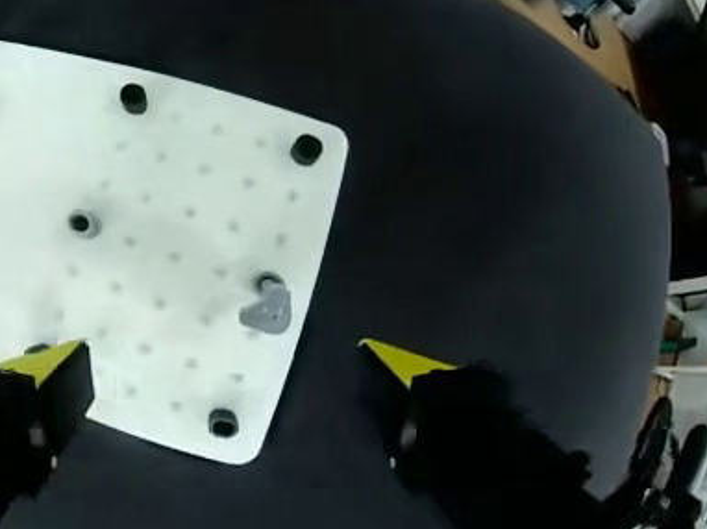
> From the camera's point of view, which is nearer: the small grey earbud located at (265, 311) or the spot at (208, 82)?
the small grey earbud located at (265, 311)
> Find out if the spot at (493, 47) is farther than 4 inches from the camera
yes
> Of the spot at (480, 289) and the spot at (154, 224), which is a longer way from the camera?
the spot at (480, 289)
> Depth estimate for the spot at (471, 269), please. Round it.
8 inches
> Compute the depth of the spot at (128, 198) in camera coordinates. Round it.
6 inches
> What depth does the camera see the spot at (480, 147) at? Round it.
9 inches
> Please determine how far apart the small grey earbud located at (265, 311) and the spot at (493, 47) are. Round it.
9 inches
